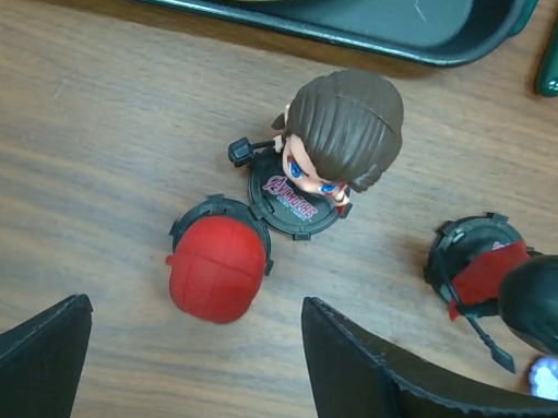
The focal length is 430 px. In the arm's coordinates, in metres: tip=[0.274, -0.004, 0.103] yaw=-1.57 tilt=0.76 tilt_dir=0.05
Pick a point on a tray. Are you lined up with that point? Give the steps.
Tray: pixel (428, 16)
Going straight down, the gripper lands at: (195, 304)
Gap right in the image ≈ 0.115 m
Gap up in the image ≈ 0.134 m
Image right, in the arm's axes = (cos(yaw), sin(yaw)) = (cos(-1.57), sin(-1.57)) = (0.001, -1.000)
Image up, in the arm's axes = (-sin(yaw), cos(yaw)) = (1.000, 0.001)
Move = gap right × image right + gap up × image up = 0.115 × (0.001, -1.000) + 0.134 × (1.000, 0.001) = (0.134, -0.115) m
Goal = tip + move = (0.274, -0.004) + (0.134, -0.115) = (0.408, -0.119) m
Distance to move = √(0.134² + (-0.115)²) = 0.177 m
Lined up (within 0.02 m)? 0.177 ≥ 0.02, so no
